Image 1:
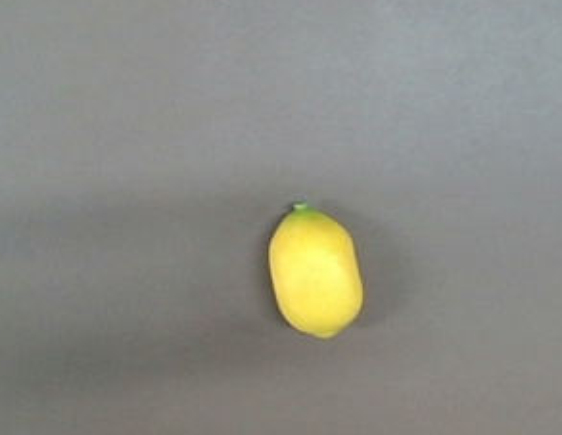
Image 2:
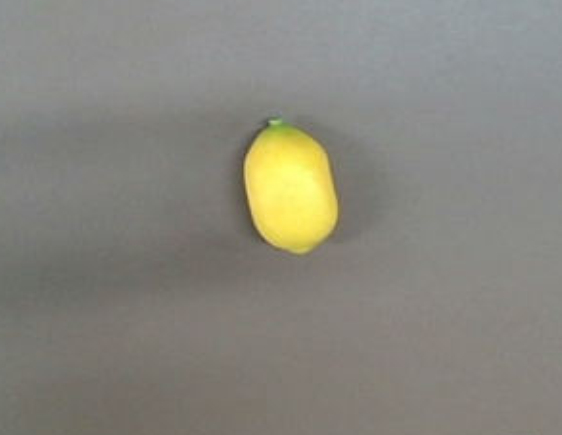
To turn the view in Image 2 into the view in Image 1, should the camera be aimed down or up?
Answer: Up
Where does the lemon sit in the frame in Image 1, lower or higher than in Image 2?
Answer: Lower
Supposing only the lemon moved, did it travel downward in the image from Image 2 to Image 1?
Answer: Yes
